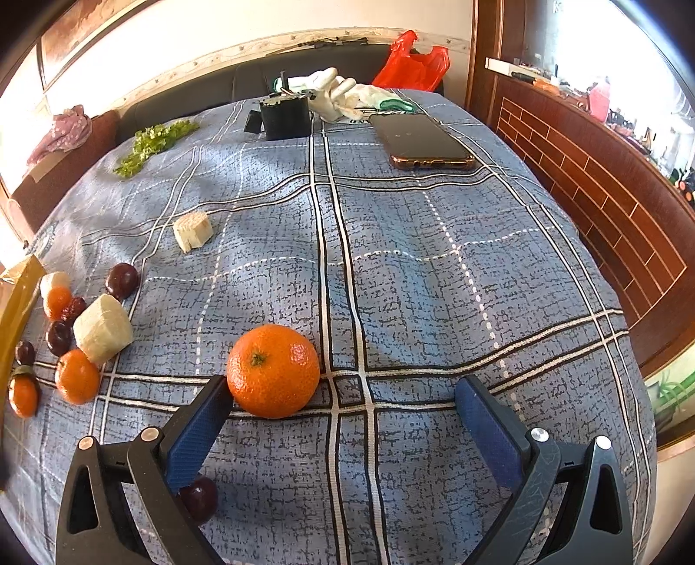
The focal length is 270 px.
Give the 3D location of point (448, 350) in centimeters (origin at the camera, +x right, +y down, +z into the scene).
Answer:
(4.6, 2.2, 11.0)

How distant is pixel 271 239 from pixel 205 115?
1.563 ft

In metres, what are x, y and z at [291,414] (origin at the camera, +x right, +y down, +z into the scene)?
(-0.021, 0.047, 0.100)

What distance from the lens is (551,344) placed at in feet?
0.313

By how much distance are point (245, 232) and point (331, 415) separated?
131 mm

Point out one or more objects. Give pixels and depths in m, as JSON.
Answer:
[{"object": "round orange tangerine", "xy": [273, 370], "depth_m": 0.087}, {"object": "blue plaid cloth", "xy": [435, 304], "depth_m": 0.124}]

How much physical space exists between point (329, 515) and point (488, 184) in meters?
0.233

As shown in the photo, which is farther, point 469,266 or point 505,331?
point 469,266

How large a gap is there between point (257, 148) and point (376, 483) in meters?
0.274

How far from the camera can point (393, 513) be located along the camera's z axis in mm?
70

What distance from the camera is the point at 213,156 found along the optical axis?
0.240 m

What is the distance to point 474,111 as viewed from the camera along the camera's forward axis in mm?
1017

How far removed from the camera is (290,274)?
142 millimetres

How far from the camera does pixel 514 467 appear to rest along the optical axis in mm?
53

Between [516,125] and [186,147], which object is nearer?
[186,147]

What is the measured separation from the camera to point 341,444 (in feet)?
0.296

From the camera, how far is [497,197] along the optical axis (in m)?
0.165

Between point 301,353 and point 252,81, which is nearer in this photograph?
point 301,353
